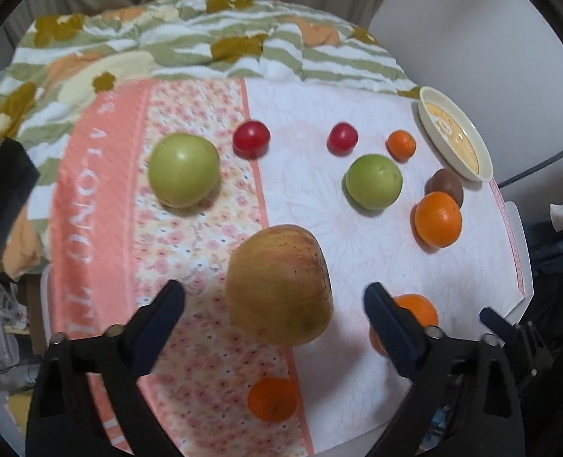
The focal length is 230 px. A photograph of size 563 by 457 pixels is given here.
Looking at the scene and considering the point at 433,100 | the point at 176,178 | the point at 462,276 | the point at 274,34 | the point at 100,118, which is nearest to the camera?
the point at 176,178

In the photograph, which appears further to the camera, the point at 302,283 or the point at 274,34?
the point at 274,34

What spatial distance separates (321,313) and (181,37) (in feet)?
2.559

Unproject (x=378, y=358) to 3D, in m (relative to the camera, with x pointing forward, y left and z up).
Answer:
(0.170, -0.087, -0.117)

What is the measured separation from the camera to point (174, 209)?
0.170m

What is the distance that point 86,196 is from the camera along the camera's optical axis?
0.479ft

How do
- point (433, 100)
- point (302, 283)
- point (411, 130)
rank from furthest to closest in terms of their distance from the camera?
1. point (433, 100)
2. point (411, 130)
3. point (302, 283)

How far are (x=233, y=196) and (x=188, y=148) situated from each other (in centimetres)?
5.9

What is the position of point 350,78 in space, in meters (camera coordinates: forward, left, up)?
(0.565, -0.210, 0.444)

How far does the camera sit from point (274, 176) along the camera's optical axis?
200 mm

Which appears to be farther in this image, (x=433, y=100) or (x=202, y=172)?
(x=433, y=100)

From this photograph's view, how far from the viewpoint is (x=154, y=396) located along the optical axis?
0.395ft

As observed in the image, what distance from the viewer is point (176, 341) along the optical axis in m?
0.141

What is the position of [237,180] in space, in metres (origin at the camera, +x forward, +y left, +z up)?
(0.191, 0.037, 0.041)

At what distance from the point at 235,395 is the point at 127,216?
0.163 m

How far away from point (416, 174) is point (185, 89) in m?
0.293

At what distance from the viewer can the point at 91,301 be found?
127 mm

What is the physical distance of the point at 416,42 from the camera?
69.1 cm

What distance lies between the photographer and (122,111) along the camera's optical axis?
0.581ft

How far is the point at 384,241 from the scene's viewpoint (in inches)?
8.18

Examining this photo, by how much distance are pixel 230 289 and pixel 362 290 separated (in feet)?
0.397

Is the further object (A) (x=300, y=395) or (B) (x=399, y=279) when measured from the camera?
(B) (x=399, y=279)

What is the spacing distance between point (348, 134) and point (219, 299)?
190mm
